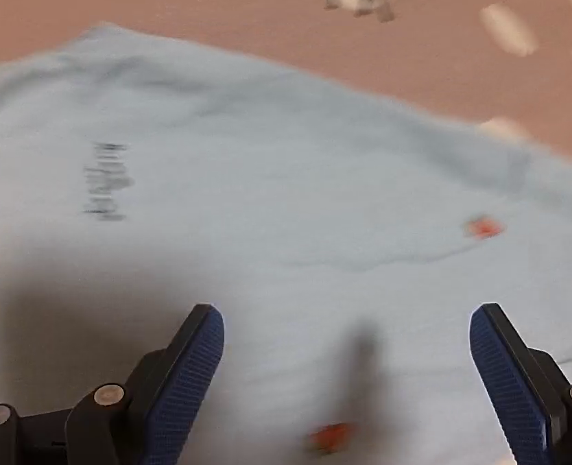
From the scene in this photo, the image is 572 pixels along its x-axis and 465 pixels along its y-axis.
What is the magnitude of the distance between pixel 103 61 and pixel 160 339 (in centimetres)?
9.9

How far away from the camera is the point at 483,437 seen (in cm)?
15.5

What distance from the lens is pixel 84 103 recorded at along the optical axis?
0.137 meters

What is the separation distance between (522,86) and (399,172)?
0.179 meters

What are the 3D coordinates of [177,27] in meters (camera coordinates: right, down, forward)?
(-0.054, -0.094, 0.177)

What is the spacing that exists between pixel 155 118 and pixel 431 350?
0.140 meters

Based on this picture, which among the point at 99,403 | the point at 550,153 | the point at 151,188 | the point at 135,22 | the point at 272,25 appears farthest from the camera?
the point at 550,153

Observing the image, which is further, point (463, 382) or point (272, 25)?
point (272, 25)

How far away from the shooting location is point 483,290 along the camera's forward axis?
18.0 centimetres

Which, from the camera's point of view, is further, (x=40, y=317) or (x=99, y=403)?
(x=40, y=317)

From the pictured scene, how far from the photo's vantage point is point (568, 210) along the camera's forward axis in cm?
22.5

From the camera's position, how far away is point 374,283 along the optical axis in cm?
16.1

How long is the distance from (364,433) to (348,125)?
126 mm

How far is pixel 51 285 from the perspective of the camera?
0.120 meters

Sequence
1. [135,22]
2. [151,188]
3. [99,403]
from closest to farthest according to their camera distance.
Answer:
[99,403] → [151,188] → [135,22]

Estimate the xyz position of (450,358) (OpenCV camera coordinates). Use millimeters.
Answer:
(67, 54, 162)

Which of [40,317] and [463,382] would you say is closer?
[40,317]

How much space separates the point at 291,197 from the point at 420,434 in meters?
0.106

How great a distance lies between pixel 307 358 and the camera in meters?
0.143

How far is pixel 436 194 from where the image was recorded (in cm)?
18.7

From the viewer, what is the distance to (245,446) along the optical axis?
0.412ft

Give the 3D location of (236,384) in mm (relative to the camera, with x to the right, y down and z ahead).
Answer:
(-17, 49, 132)

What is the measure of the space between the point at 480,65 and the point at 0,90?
288 millimetres
